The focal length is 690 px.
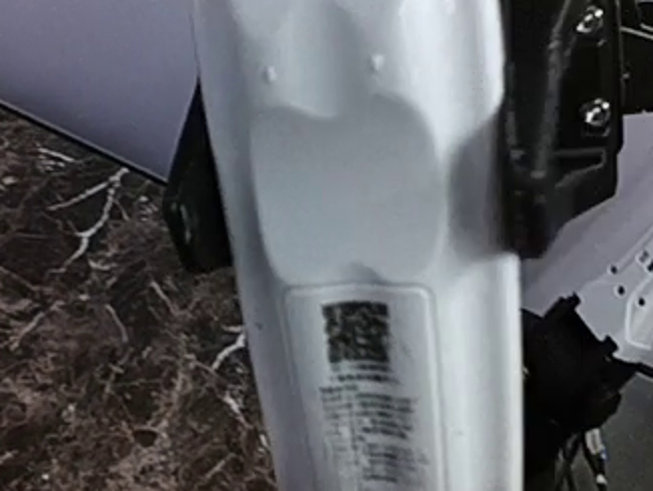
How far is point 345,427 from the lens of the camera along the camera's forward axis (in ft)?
0.380

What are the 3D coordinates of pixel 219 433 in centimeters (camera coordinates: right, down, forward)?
(-7.8, 13.6, 48.2)

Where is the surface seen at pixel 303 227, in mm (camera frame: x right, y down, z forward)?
(-4, -3, 105)

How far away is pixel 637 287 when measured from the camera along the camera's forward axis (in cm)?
45.9

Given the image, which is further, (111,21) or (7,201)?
(111,21)

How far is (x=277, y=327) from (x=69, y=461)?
0.364 meters

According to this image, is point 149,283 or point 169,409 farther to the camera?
point 149,283

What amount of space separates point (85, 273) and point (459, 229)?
509 millimetres

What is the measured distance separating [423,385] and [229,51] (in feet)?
0.201

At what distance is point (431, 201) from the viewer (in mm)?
100

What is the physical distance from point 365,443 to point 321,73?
0.205 ft

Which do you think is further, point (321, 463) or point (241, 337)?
point (241, 337)

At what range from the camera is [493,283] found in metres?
0.106

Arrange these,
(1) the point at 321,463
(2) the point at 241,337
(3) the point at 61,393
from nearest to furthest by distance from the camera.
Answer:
1. (1) the point at 321,463
2. (3) the point at 61,393
3. (2) the point at 241,337

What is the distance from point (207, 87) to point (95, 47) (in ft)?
2.320

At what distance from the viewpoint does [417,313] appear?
0.348ft

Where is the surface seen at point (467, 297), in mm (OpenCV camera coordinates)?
(22, 8, 105)

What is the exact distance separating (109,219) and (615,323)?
45.0 centimetres

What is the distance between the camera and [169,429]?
0.468 m

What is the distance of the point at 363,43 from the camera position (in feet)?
0.310

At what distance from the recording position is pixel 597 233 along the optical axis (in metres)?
0.659

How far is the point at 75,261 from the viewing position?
1.848ft

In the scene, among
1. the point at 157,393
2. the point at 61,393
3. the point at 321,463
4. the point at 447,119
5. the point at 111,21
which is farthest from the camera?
the point at 111,21
